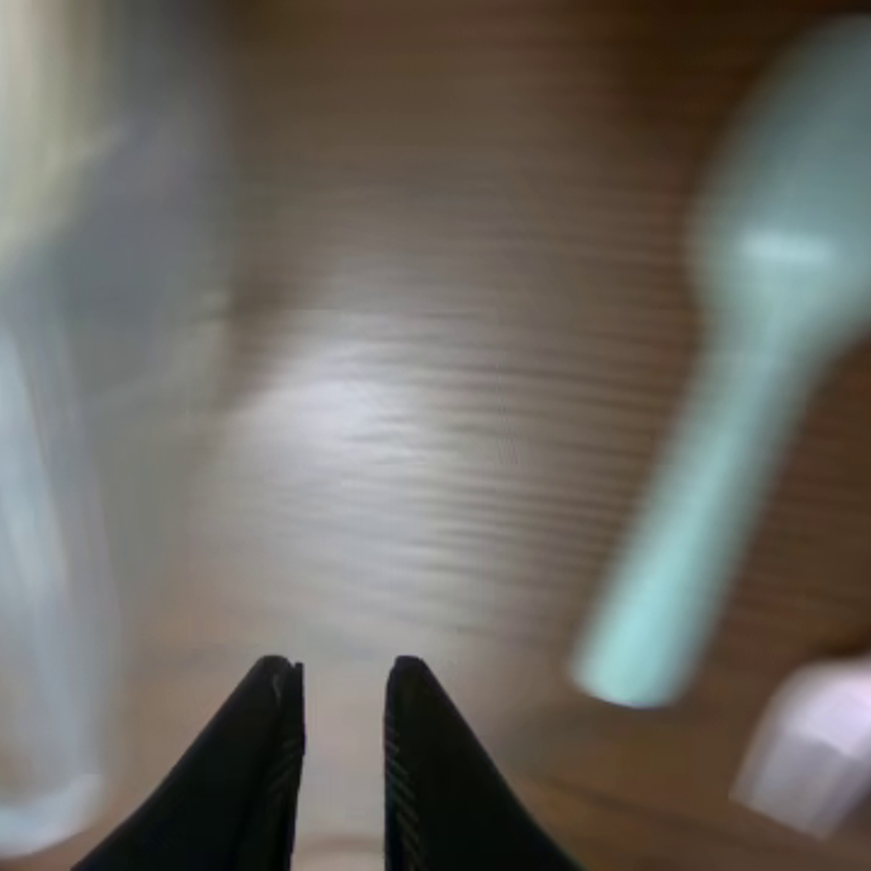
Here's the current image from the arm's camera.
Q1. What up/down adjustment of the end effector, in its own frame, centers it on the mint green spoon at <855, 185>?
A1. up by 5.4 cm

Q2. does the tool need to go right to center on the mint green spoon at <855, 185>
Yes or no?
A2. yes

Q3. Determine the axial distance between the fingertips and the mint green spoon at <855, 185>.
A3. 7.0 cm

